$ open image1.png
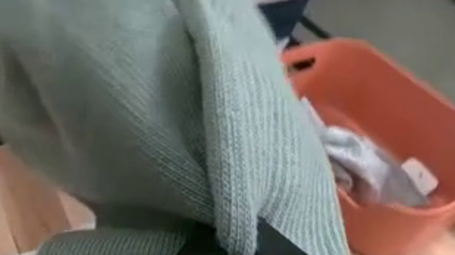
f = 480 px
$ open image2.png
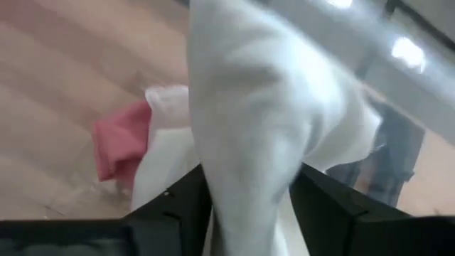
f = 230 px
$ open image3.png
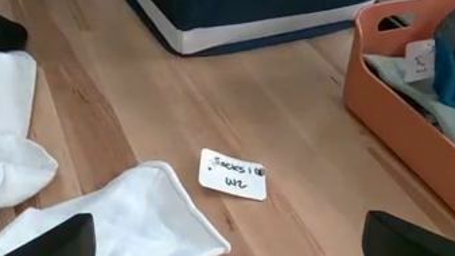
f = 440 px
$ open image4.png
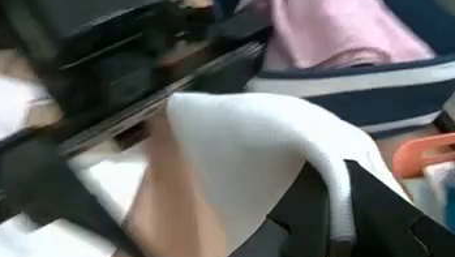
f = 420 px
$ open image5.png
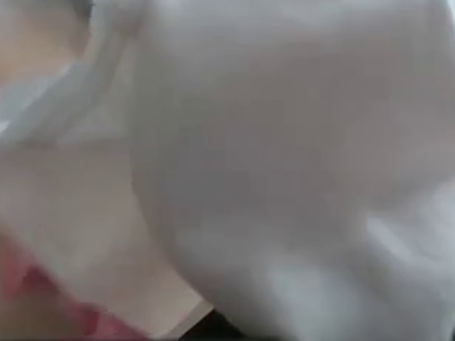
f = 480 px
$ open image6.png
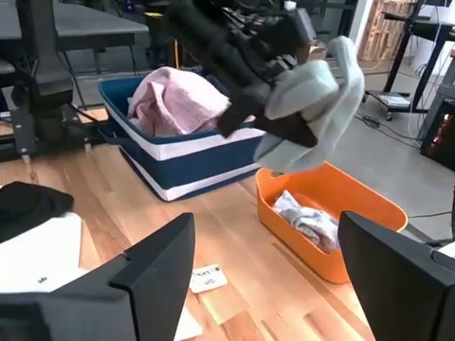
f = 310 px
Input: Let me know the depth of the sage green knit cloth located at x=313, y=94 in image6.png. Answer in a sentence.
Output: The camera sees the sage green knit cloth located at x=313, y=94 in image6.png at a depth of 26.8 cm.
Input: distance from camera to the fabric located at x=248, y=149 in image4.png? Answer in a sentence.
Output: The distance between the lens and the fabric located at x=248, y=149 in image4.png is 12.5 cm.
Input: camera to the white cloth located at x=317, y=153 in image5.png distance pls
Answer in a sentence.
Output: The white cloth located at x=317, y=153 in image5.png is at a depth of 7.8 cm.
